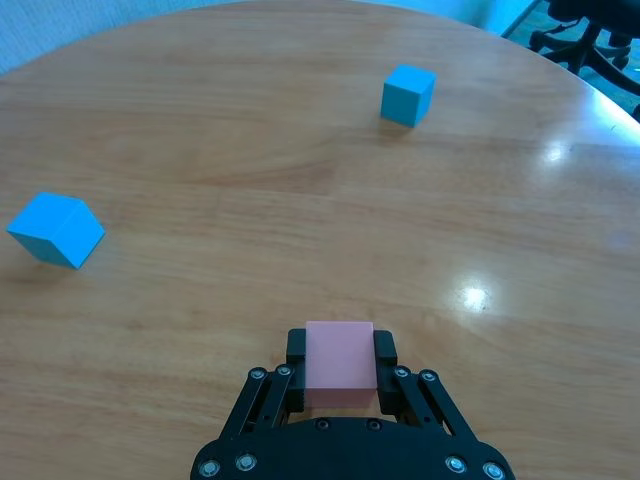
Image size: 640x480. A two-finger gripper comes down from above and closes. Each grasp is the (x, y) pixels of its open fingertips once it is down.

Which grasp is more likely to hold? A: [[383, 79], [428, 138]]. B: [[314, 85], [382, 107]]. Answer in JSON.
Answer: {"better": "A", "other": "finger_hits_object"}

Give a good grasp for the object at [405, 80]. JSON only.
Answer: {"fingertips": [[377, 95], [437, 116]]}

